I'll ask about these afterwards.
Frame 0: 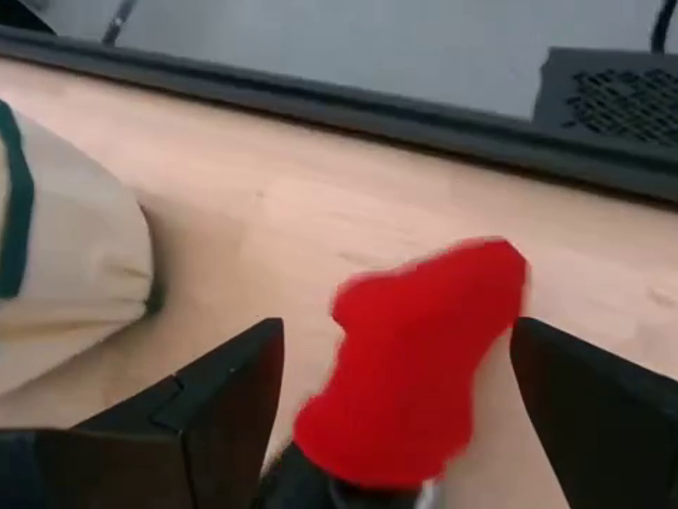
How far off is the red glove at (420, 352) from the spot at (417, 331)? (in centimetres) Straight-line distance, the spot at (417, 331) to the red glove at (420, 352): 0.7 centimeters.
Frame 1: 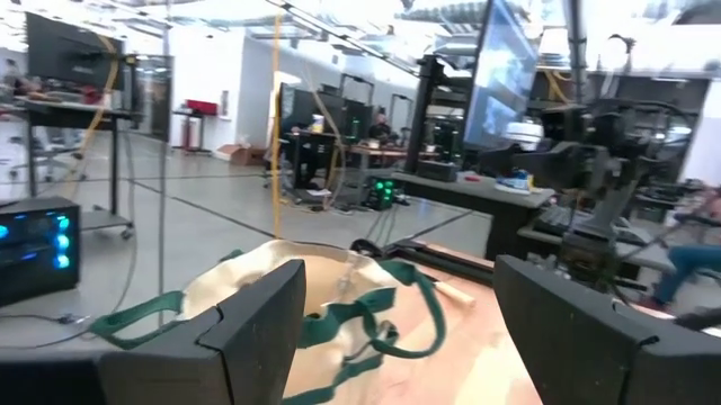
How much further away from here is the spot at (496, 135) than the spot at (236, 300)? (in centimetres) Along the optical axis, the spot at (496, 135) is offset behind the spot at (236, 300) by 117.9 centimeters.
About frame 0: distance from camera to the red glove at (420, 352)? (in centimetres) Judging by eye, the red glove at (420, 352) is 15.7 centimeters from the camera.
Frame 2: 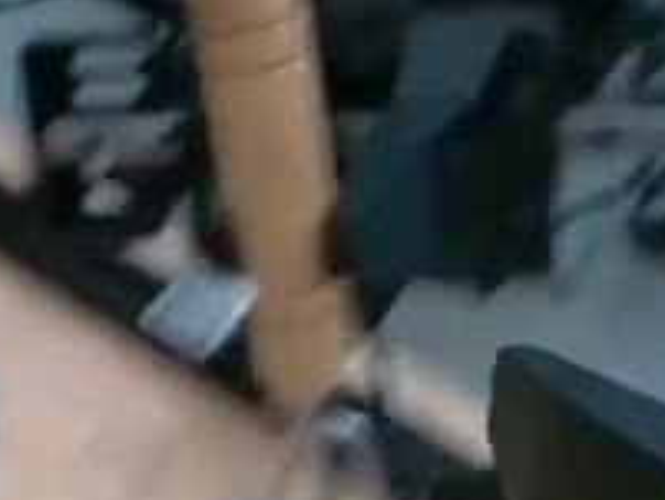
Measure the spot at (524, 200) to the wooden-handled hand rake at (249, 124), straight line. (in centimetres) A straight line from the spot at (524, 200) to the wooden-handled hand rake at (249, 124) would be 8.8 centimeters long.
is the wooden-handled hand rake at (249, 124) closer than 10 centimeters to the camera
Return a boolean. False
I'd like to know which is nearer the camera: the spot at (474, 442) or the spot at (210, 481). Of the spot at (210, 481) and the spot at (474, 442), the one nearer the lens is the spot at (210, 481).
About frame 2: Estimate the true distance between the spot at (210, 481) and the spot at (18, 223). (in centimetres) The straight-line distance between the spot at (210, 481) and the spot at (18, 223) is 23.2 centimeters.
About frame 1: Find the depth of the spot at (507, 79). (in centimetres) The spot at (507, 79) has a depth from the camera of 122.8 centimeters.
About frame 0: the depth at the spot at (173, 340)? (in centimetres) The image puts the spot at (173, 340) at a depth of 25.8 centimeters.
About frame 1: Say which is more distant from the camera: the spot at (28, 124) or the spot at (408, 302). When the spot at (28, 124) and the spot at (408, 302) are compared by camera distance, the farther is the spot at (28, 124).
